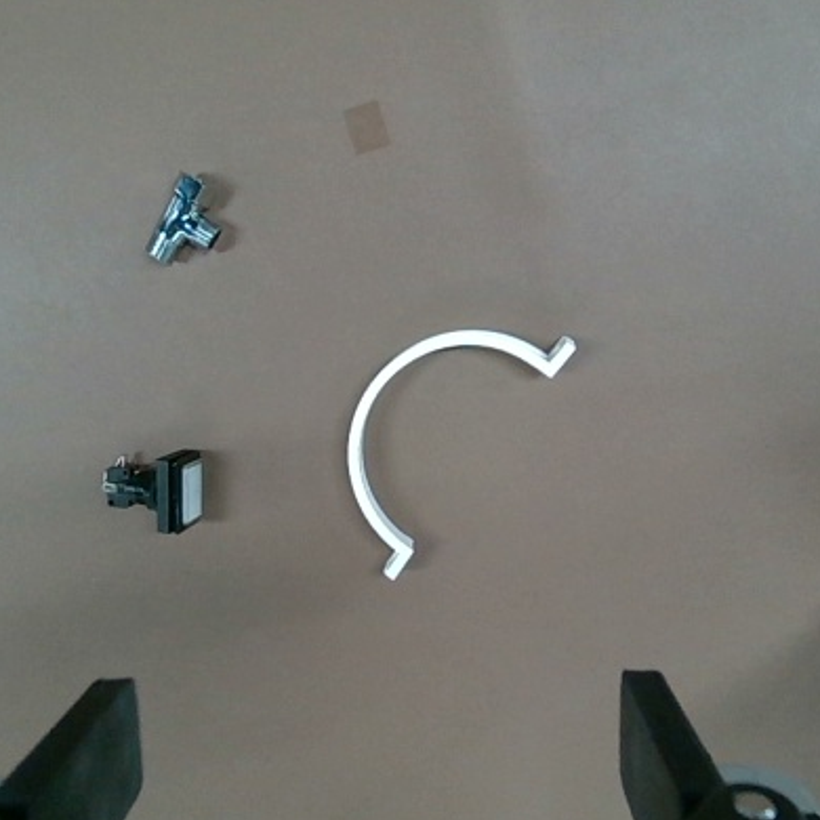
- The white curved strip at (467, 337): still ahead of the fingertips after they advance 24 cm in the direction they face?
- Yep.
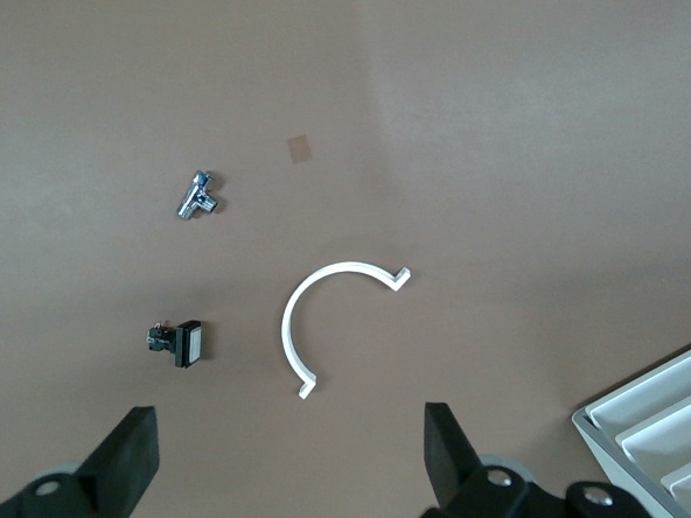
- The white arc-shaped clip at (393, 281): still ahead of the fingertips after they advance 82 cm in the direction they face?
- Nope.
